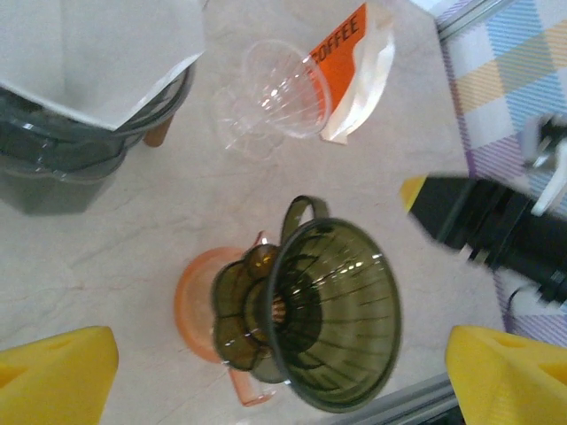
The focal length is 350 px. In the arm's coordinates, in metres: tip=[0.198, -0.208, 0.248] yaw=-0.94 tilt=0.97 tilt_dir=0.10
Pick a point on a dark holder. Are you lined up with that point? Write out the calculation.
Dark holder: pixel (53, 150)
Spot straight below the gripper: (102, 340)
Error right in the image ≈ -0.058 m
Error up in the image ≈ 0.100 m
Image right, in the arm's axes = (cos(yaw), sin(yaw)) = (cos(-0.94), sin(-0.94)) = (0.590, -0.808)
Image up, in the arm's axes = (-sin(yaw), cos(yaw)) = (0.808, 0.590)
Move = error right × image right + error up × image up = -0.058 × (0.590, -0.808) + 0.100 × (0.808, 0.590) = (0.047, 0.106) m
New position = tip + move = (0.198, -0.208) + (0.047, 0.106) = (0.245, -0.102) m
Distance to move = √(0.047² + 0.106²) = 0.116 m
Lined up (within 0.02 m)? 0.116 ≥ 0.02, so no
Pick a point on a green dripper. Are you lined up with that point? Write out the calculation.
Green dripper: pixel (332, 305)
Spot straight below the gripper: (102, 340)
Error right in the image ≈ 0.122 m
Error up in the image ≈ 0.023 m
Image right, in the arm's axes = (cos(yaw), sin(yaw)) = (cos(-0.94), sin(-0.94)) = (0.590, -0.808)
Image up, in the arm's axes = (-sin(yaw), cos(yaw)) = (0.808, 0.590)
Move = error right × image right + error up × image up = 0.122 × (0.590, -0.808) + 0.023 × (0.808, 0.590) = (0.091, -0.085) m
New position = tip + move = (0.198, -0.208) + (0.091, -0.085) = (0.289, -0.293) m
Distance to move = √(0.091² + (-0.085)²) = 0.125 m
Lined up (within 0.02 m)? 0.125 ≥ 0.02, so no
